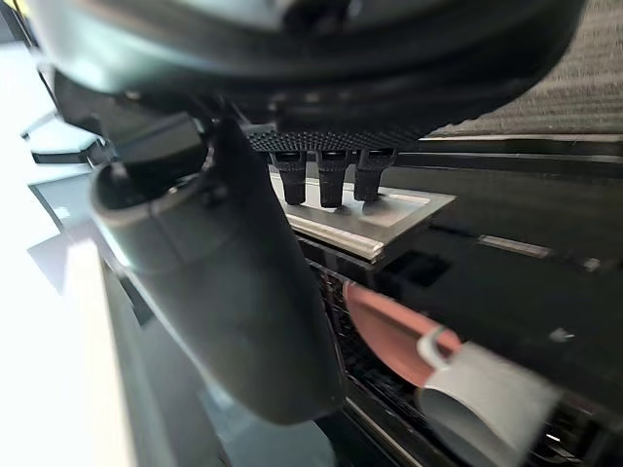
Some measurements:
In the real scene, the surface at [261, 162] and the surface at [323, 326] are separated by 4cm, point to point.
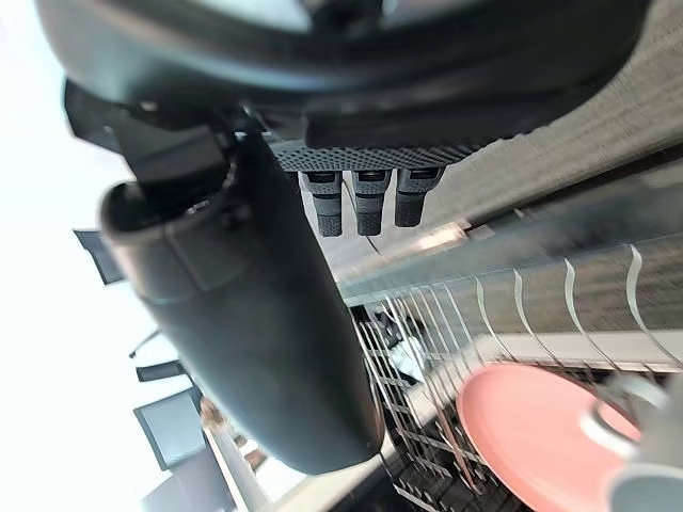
In the real scene, the surface at [255, 95] and the surface at [346, 389] are separated by 6cm, point to point.
